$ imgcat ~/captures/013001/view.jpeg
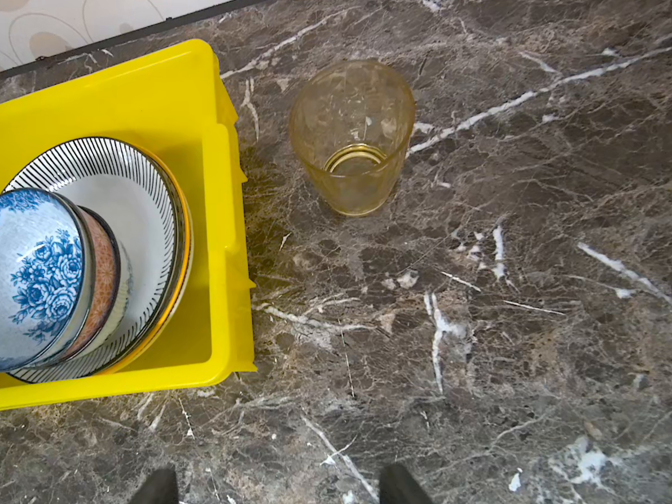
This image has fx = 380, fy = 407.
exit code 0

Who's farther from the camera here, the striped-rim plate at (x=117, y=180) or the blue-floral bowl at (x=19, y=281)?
From the camera's viewpoint, the farther of the striped-rim plate at (x=117, y=180) and the blue-floral bowl at (x=19, y=281) is the striped-rim plate.
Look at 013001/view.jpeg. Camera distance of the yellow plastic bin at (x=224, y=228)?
The camera is separated from the yellow plastic bin at (x=224, y=228) by 24.1 centimetres.
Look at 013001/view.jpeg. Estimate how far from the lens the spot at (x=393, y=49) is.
The spot at (x=393, y=49) has a depth from the camera of 38.5 centimetres.
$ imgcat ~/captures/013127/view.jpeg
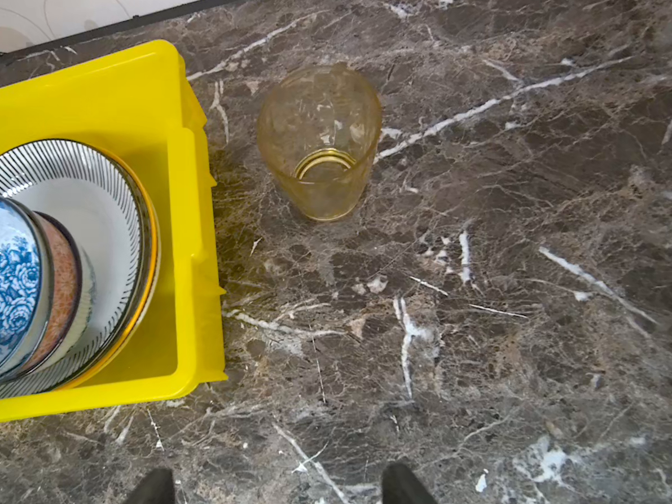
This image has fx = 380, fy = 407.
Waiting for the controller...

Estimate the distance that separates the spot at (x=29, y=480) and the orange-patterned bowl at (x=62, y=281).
The actual distance between the spot at (x=29, y=480) and the orange-patterned bowl at (x=62, y=281) is close to 19.9 centimetres.
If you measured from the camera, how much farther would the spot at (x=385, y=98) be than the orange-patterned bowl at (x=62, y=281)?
The spot at (x=385, y=98) sits deeper in the scene than the orange-patterned bowl at (x=62, y=281), by 14.6 centimetres.
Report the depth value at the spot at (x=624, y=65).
From the viewpoint of this photo, the spot at (x=624, y=65) is 36.0 centimetres away.
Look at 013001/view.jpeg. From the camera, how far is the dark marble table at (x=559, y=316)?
In camera coordinates, the dark marble table at (x=559, y=316) has a depth of 30.1 centimetres.
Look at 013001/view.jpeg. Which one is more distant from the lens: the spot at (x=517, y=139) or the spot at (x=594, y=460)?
Between the spot at (x=517, y=139) and the spot at (x=594, y=460), the greater distance from the camera belongs to the spot at (x=517, y=139).
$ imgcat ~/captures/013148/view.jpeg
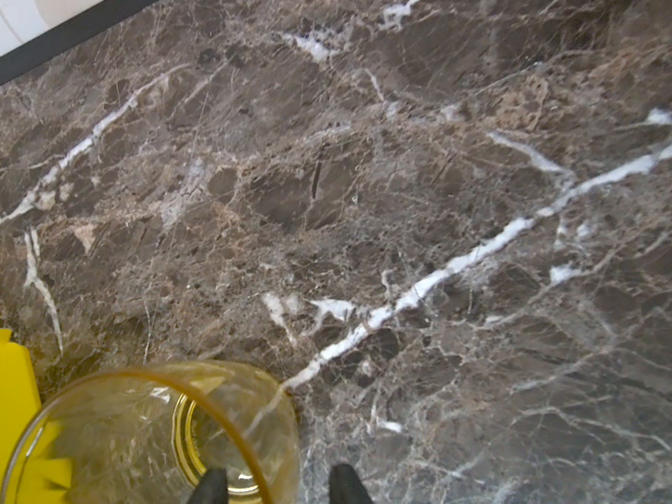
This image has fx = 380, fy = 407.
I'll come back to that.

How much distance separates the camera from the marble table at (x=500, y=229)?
From the viewpoint of this photo, the marble table at (x=500, y=229) is 18.2 centimetres away.
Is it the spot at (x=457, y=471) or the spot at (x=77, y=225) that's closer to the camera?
For the spot at (x=457, y=471) versus the spot at (x=77, y=225), closer to the camera is the spot at (x=457, y=471).
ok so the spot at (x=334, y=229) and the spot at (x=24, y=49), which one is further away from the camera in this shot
Comparing how far the spot at (x=334, y=229) and the spot at (x=24, y=49) are from the camera, the farther is the spot at (x=24, y=49).
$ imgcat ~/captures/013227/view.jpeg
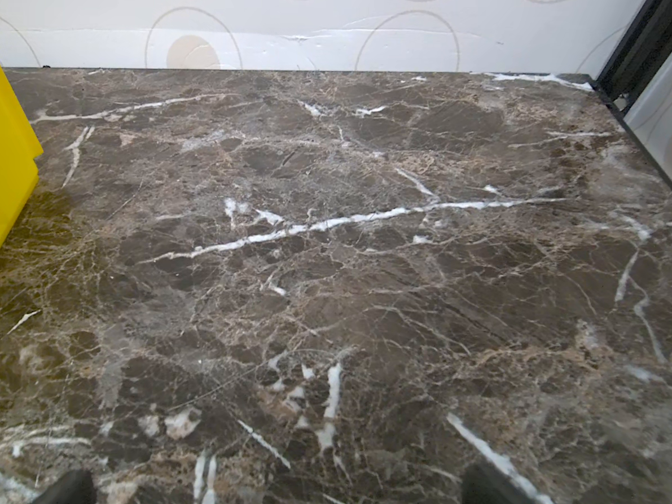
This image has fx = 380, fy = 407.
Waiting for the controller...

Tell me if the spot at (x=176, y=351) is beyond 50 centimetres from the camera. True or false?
false
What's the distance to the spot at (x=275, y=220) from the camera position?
The spot at (x=275, y=220) lies at roughly 24.8 centimetres from the camera.
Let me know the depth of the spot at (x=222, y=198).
The camera sees the spot at (x=222, y=198) at a depth of 25.6 centimetres.
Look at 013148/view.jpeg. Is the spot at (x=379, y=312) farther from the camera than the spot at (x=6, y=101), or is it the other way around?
Seen from the camera, of the spot at (x=379, y=312) and the spot at (x=6, y=101) the further one is the spot at (x=6, y=101).
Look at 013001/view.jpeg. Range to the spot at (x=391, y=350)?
The range from the camera to the spot at (x=391, y=350) is 30.5 centimetres.
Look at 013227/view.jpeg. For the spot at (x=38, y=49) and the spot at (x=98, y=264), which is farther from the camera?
Comparing how far the spot at (x=38, y=49) and the spot at (x=98, y=264) are from the camera, the farther is the spot at (x=38, y=49).
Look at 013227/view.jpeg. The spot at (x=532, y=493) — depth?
Looking through the camera, the spot at (x=532, y=493) is about 16.7 centimetres away.
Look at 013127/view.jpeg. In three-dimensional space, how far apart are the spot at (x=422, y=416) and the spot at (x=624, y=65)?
Between the spot at (x=422, y=416) and the spot at (x=624, y=65), the distance is 31.6 centimetres.
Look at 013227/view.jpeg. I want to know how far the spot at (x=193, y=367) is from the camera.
The depth at the spot at (x=193, y=367) is 18.2 centimetres.
